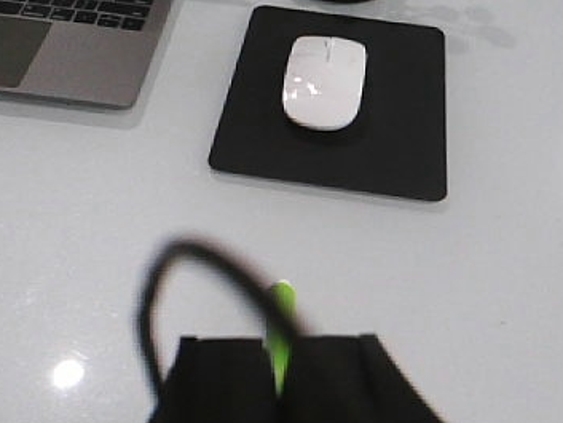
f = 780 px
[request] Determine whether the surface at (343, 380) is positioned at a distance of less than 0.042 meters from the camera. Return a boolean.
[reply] false
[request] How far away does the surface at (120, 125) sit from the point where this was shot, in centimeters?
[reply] Estimated at 55.7 centimeters.
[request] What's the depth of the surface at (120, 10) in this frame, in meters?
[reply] Depth: 0.637 meters.
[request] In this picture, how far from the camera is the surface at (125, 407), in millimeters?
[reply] Somewhere near 410 millimeters.
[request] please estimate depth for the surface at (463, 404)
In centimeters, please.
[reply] Close to 42.6 centimeters.
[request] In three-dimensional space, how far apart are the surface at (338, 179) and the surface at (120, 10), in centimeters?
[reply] roughly 24.6 centimeters
